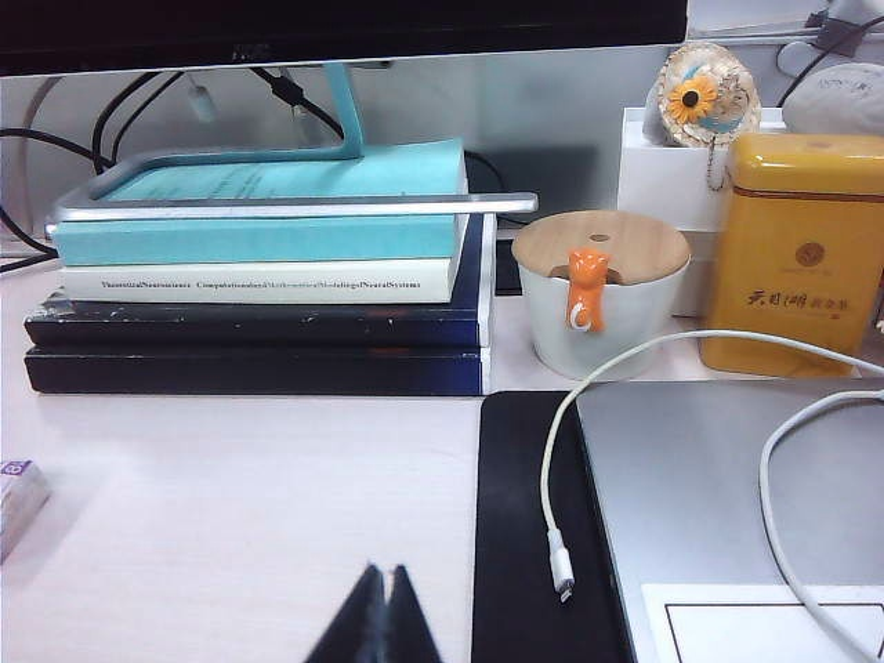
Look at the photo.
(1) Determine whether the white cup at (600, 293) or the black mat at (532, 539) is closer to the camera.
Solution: The black mat.
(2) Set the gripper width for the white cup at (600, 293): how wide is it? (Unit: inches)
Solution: About 3.5 inches.
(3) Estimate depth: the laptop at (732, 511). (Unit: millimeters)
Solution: About 266 millimeters.
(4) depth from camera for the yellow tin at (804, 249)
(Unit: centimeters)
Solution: About 34.6 centimeters.
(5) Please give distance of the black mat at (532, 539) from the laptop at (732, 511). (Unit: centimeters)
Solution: About 8.6 centimeters.
